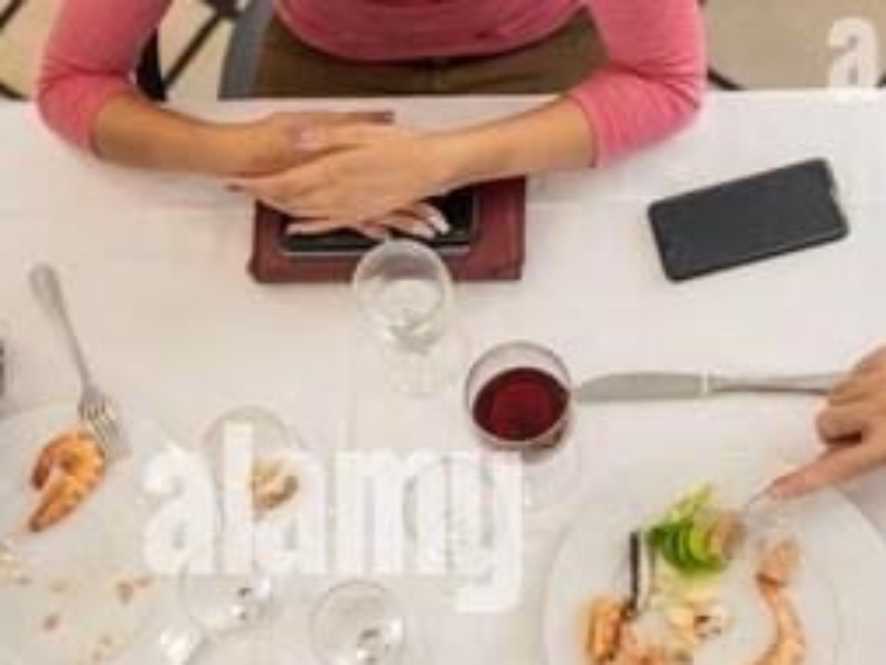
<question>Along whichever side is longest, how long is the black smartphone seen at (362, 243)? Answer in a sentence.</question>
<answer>Along its longest axis, the black smartphone seen at (362, 243) measures 0.16 meters.</answer>
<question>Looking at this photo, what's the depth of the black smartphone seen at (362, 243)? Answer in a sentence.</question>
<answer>The camera is separated from the black smartphone seen at (362, 243) by 1.88 meters.</answer>
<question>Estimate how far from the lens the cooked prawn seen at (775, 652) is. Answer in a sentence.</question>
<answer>In this image, the depth of the cooked prawn seen at (775, 652) is roughly 1.73 meters.</answer>
